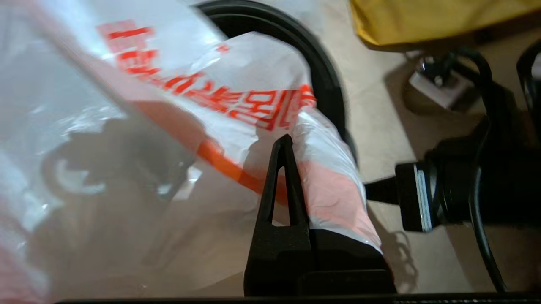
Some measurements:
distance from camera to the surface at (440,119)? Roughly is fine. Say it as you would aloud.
seventy-nine centimetres
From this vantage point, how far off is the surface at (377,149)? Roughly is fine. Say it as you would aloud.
seventy-one centimetres
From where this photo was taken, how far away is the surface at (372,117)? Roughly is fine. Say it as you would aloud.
seventy centimetres
